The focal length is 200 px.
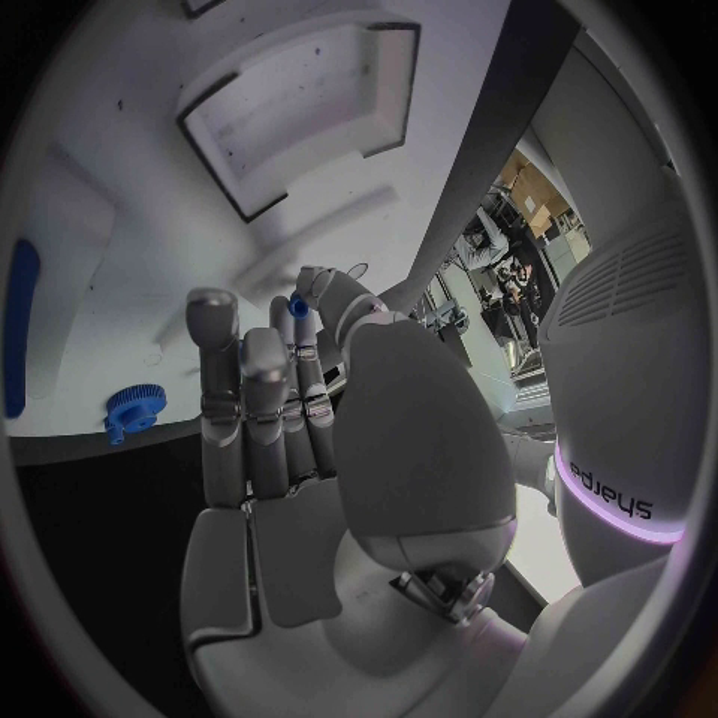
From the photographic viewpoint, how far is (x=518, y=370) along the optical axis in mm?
2988

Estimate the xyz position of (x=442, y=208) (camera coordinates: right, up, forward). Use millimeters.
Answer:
(85, 115, 163)

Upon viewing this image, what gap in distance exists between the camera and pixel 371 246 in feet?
0.491

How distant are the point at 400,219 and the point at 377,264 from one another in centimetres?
4.8

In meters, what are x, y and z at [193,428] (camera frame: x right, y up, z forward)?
(-0.327, -0.116, 0.325)

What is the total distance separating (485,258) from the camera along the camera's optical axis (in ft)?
6.724

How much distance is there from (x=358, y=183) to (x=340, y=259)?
5.2cm

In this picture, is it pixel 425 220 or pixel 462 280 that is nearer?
pixel 425 220

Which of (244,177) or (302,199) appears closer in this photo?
(244,177)

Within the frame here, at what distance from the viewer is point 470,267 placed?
81.83 inches

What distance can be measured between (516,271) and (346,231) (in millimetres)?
2971

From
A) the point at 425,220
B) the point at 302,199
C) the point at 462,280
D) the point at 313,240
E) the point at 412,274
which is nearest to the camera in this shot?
the point at 302,199

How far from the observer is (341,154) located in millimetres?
59

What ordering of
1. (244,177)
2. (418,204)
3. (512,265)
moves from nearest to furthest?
(244,177) → (418,204) → (512,265)

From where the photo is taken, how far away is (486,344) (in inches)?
121.95

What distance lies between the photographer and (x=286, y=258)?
0.364ft

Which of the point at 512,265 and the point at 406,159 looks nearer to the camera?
the point at 406,159

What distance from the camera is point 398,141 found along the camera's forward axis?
0.061 metres

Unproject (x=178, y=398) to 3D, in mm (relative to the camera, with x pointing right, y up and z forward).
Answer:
(-204, -38, 180)

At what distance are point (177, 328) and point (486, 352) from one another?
153.82 inches

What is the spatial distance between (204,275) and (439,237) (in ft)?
0.787

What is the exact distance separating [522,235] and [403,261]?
2842 millimetres

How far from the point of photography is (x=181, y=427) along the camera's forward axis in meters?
0.282
